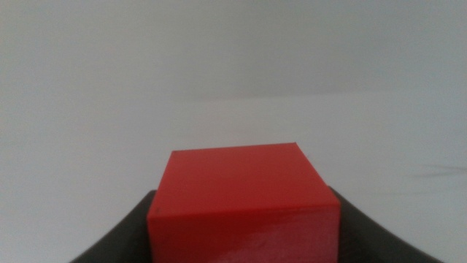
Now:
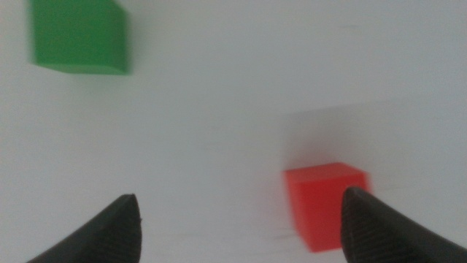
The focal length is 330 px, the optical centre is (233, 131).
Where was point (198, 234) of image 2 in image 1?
[356, 159]
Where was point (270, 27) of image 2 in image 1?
out of view
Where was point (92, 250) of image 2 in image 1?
on the gripper
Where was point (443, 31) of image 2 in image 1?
out of view
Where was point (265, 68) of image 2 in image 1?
out of view
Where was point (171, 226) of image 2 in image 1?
[323, 145]
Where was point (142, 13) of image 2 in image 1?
out of view
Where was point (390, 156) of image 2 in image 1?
out of view
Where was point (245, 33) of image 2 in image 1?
out of view
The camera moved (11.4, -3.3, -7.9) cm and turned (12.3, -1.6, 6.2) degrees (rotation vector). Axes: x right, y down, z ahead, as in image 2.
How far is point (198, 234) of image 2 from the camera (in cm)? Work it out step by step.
In image 1: (356, 159)
Lens distortion: small
With the camera's turn undone = (356, 159) rotated by (-12.3, 1.6, -6.2) degrees = (378, 218)
Disparity in x = 378 - 198 = 180 px
Pixels from centre = 378 - 233 = 145 px
Depth = (focal length · move right - pixels from centre · move ahead) / disparity = (330 · 11.4 - 145 · (-7.9)) / 180 = (3762 - (-1145.5)) / 180 = 4907.5 / 180 = 27.3 cm
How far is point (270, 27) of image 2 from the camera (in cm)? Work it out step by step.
In image 1: out of view, so can't triangulate
Estimated depth ≈ 27.5 cm
